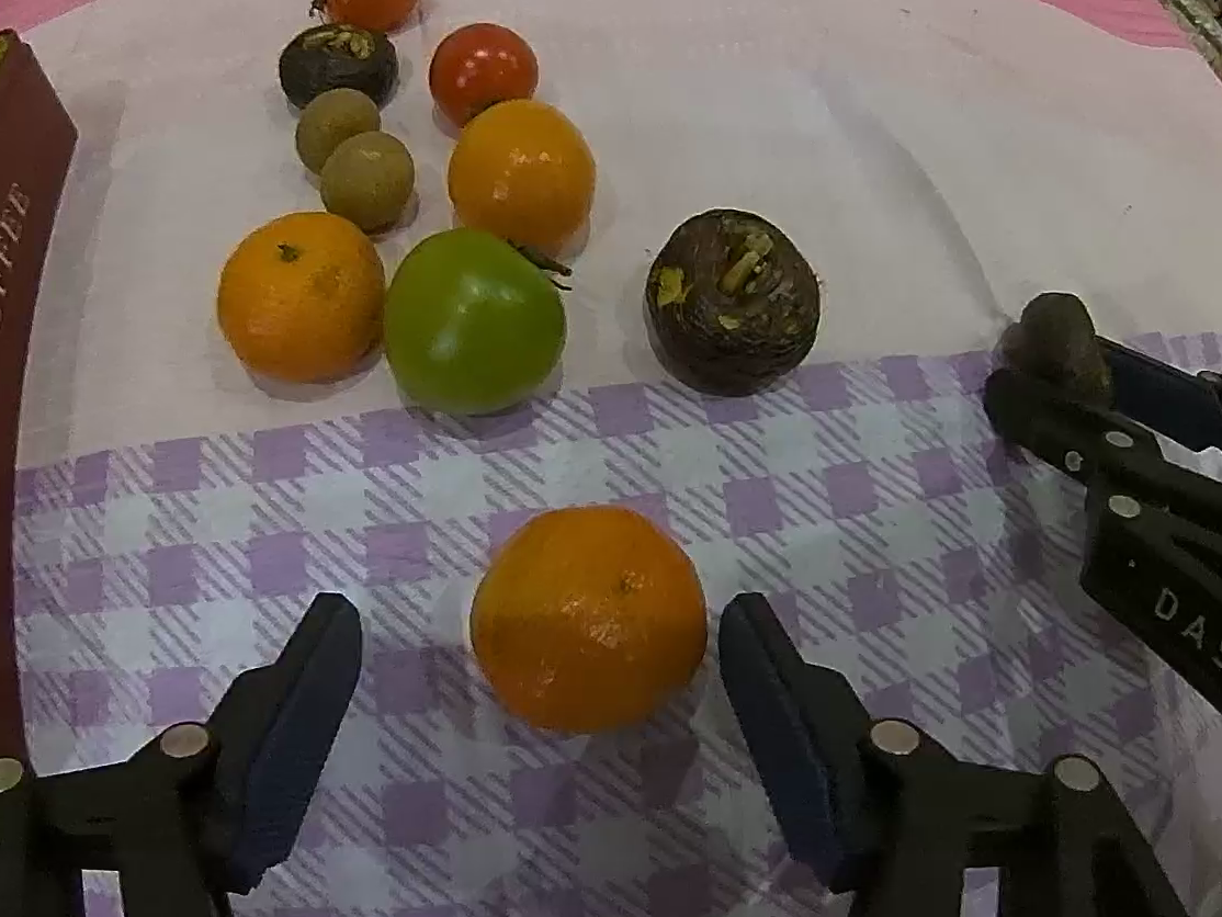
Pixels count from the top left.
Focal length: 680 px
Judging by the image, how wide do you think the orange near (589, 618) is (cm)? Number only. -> 3.9
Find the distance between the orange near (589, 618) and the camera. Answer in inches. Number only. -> 4.0
